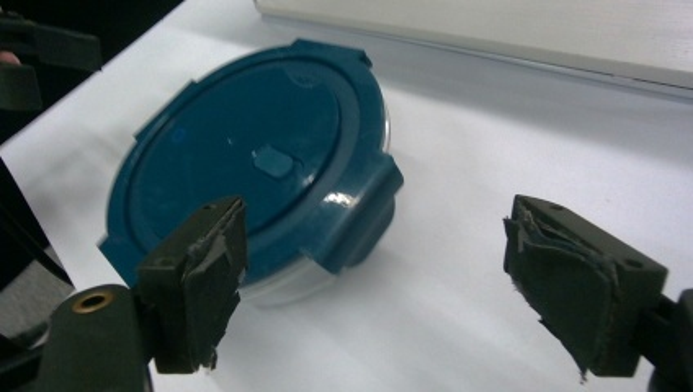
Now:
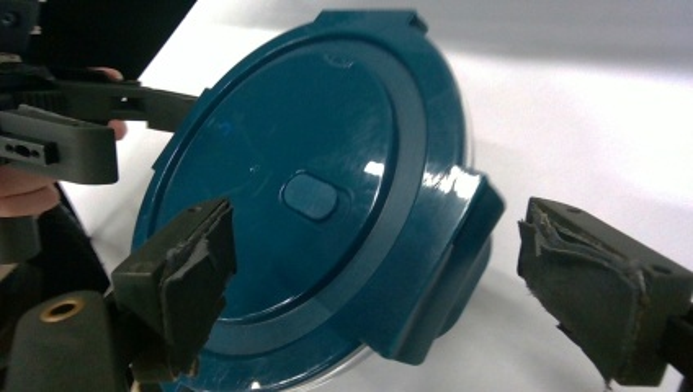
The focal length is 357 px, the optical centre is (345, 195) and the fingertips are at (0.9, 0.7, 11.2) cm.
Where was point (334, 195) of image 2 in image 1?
[291, 163]
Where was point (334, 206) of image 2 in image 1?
[290, 170]
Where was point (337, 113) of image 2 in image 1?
[298, 112]
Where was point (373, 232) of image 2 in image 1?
[315, 188]
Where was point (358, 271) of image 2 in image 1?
[302, 209]
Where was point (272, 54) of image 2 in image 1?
[252, 64]
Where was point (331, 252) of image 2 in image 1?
[284, 199]
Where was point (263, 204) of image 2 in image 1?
[236, 166]
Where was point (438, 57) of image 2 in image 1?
[376, 86]
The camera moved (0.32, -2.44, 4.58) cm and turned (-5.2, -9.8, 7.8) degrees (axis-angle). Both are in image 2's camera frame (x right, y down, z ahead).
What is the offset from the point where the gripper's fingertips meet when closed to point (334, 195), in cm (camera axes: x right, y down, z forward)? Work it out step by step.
In image 1: (291, 163)
Lens distortion: small
Corrected for the turn = (291, 163) rotated by (5.2, 9.8, -7.8) degrees = (346, 134)
Disparity in y = 134 - 195 = -61 px
Pixels from centre = 134 - 195 = -61 px
Depth = (focal length · move down - pixels from centre · move ahead) / disparity = (357 · (-2.44) - (-61) · 4.58) / (-61) = (-871.08 - (-279.38)) / (-61) = -591.7 / (-61) = 9.7 cm
Right of the camera = (x - centre x) · depth / focal length = (334 - 345) · 9.7 / 357 = -0.3 cm
Down from the camera = (y - centre y) · depth / focal length = (195 - 195) · 9.7 / 357 = 0.0 cm
Offset = (right, down, depth) - fingertips = (-0.3, 0.0, 9.7) - (0.9, 0.7, 11.2) = (-1.2, -0.7, -1.5) cm
Would closing now pinch that exact spot? maybe
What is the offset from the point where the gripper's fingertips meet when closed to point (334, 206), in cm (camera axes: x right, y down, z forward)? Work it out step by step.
In image 1: (290, 170)
Lens distortion: small
Corrected for the turn = (290, 170) rotated by (5.2, 9.8, -7.8) degrees = (346, 141)
Disparity in y = 141 - 206 = -65 px
Pixels from centre = 141 - 195 = -54 px
Depth = (focal length · move down - pixels from centre · move ahead) / disparity = (357 · (-2.44) - (-54) · 4.58) / (-65) = (-871.08 - (-247.32)) / (-65) = -623.76 / (-65) = 9.6 cm
Right of the camera = (x - centre x) · depth / focal length = (334 - 345) · 9.6 / 357 = -0.3 cm
Down from the camera = (y - centre y) · depth / focal length = (206 - 195) · 9.6 / 357 = 0.3 cm
Offset = (right, down, depth) - fingertips = (-0.3, 0.3, 9.6) - (0.9, 0.7, 11.2) = (-1.2, -0.4, -1.6) cm
Would closing now pinch that exact spot? yes
